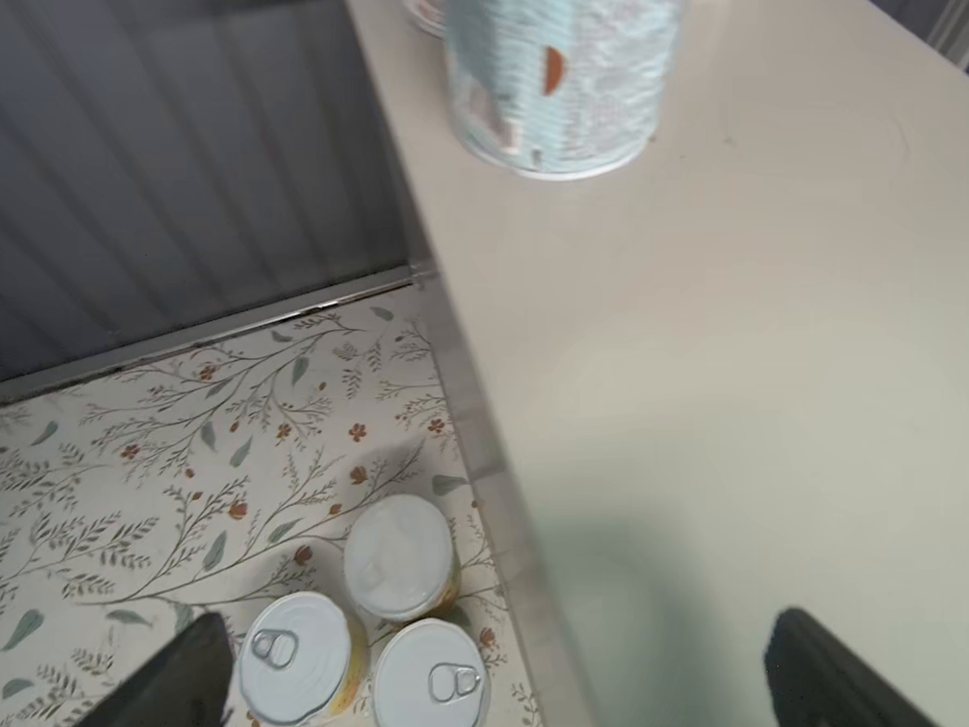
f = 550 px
Input: The outer can at column 430, row 676 — how far ahead of the fingertips along the approach axis?
(a) 0.062 metres
(b) 0.166 metres
(c) 0.101 metres
Output: b
Input: Which way, up or down in its own camera frame, should the end effector shift to point directly at the outer can at column 430, row 676?
(a) up
(b) down
Output: b
Input: If I wanted my jaws lined up with the outer can at column 430, row 676, how far would I slide sideways?
(a) right by 0.042 metres
(b) left by 0.042 metres
Output: b
